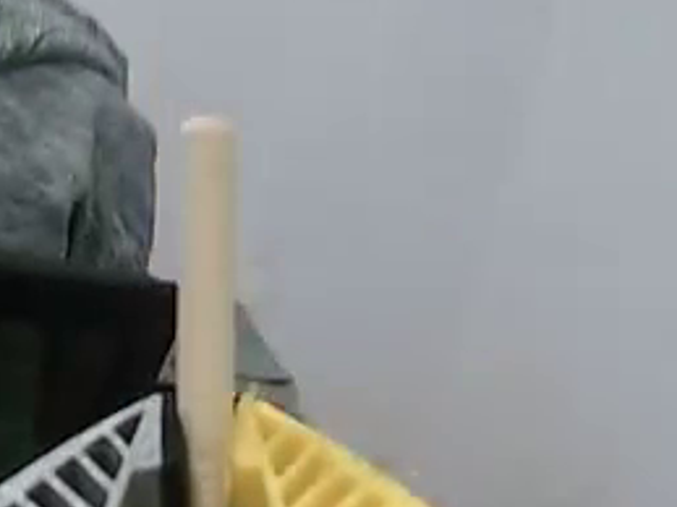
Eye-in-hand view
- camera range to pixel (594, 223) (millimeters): 1275
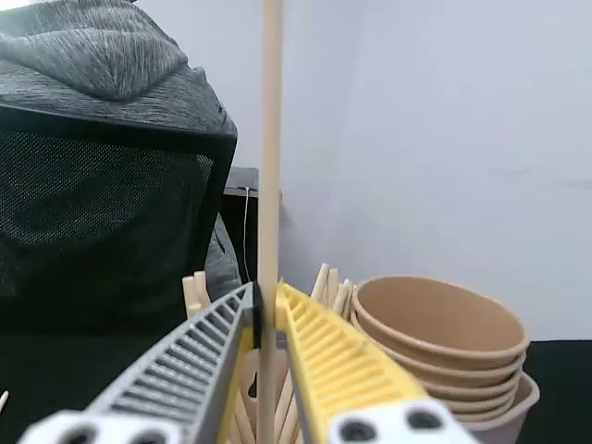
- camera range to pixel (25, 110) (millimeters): 563
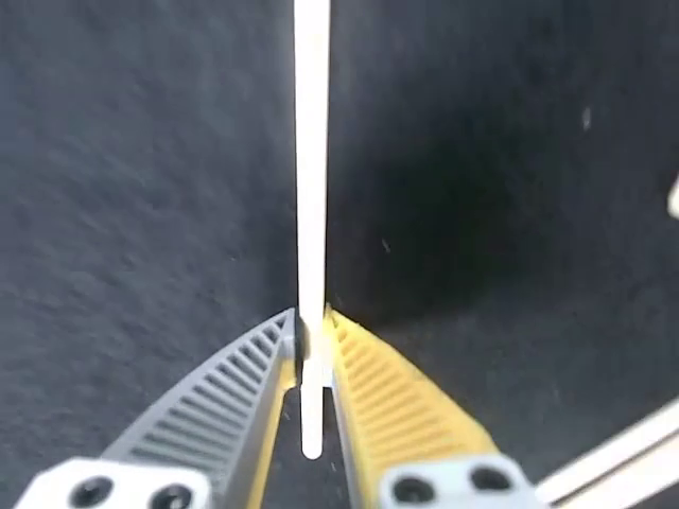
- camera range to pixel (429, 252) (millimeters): 108
